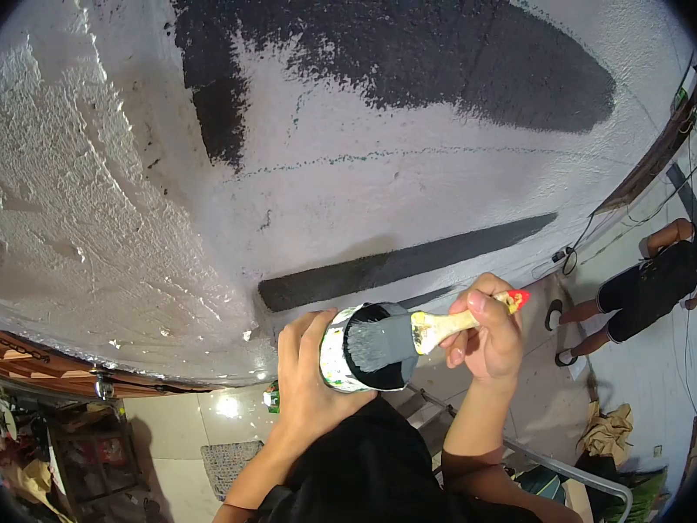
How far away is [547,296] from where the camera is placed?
6.298 ft

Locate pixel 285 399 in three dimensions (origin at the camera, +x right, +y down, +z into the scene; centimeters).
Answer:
(-6.6, 14.6, 25.2)

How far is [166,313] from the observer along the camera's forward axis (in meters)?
0.22

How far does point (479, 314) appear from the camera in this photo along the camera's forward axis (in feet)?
0.65

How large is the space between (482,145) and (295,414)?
326mm

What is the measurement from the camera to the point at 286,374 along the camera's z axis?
10.08 inches

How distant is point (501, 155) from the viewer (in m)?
0.23

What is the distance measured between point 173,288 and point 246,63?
0.17m

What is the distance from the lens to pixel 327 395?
0.25 meters

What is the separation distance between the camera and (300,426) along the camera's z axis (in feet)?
0.79

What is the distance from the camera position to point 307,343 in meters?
0.24

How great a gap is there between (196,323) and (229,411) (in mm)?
1265

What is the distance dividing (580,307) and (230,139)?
284.2 cm

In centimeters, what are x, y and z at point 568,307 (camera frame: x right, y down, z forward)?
(197.7, 41.5, 176.6)

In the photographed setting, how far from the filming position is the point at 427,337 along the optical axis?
0.21 m

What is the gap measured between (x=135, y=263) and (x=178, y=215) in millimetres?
60

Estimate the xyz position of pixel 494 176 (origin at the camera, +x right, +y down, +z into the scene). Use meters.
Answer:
(0.170, -0.097, 0.266)
